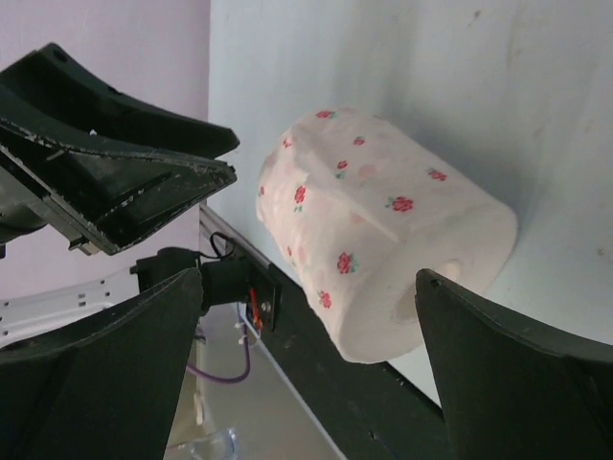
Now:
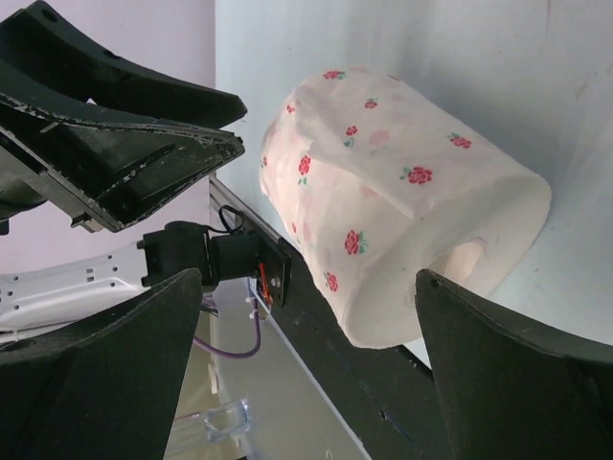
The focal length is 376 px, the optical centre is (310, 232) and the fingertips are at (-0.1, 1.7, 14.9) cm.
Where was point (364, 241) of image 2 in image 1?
[355, 261]
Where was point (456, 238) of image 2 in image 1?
[435, 259]
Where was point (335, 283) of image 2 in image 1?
[329, 300]
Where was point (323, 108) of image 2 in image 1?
[316, 144]
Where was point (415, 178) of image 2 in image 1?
[398, 207]
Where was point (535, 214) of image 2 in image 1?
[504, 239]
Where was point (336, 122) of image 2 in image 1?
[328, 156]
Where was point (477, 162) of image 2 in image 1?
[452, 193]
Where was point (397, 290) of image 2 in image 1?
[384, 307]
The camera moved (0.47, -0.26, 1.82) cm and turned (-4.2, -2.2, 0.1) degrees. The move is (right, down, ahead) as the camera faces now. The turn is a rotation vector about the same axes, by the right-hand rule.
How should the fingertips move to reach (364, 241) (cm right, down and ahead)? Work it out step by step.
Match in image 1: (355, 261)
Lens distortion: small
Without the rotation = (355, 261) rotated by (4.2, 2.2, -0.1) degrees = (370, 233)
Shift in y = 233 − 241 = -8 px, too small to triangulate
Depth by eye ≈ 14.4 cm
Right of the camera = (x − centre x) × depth / focal length = (364 − 310) × 14.4 / 376 = 2.1 cm
Down from the camera = (y − centre y) × depth / focal length = (241 − 232) × 14.4 / 376 = 0.3 cm
Offset = (right, down, depth) − fingertips = (2.1, 0.3, 14.4) − (-0.1, 1.7, 14.9) = (2.2, -1.4, -0.5) cm
Would closing now pinch that exact spot? maybe
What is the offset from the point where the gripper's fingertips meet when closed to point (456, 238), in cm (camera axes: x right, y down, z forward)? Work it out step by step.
Match in image 1: (435, 259)
Lens distortion: small
Without the rotation = (435, 259) rotated by (4.2, 2.2, -0.1) degrees = (451, 231)
Shift in y = 231 − 238 = -7 px, too small to triangulate
Depth by eye ≈ 15.0 cm
Right of the camera = (x − centre x) × depth / focal length = (456 − 310) × 15.0 / 376 = 5.8 cm
Down from the camera = (y − centre y) × depth / focal length = (238 − 232) × 15.0 / 376 = 0.2 cm
Offset = (right, down, depth) − fingertips = (5.8, 0.2, 15.0) − (-0.1, 1.7, 14.9) = (5.9, -1.5, 0.1) cm
Would closing now pinch that exact spot? no
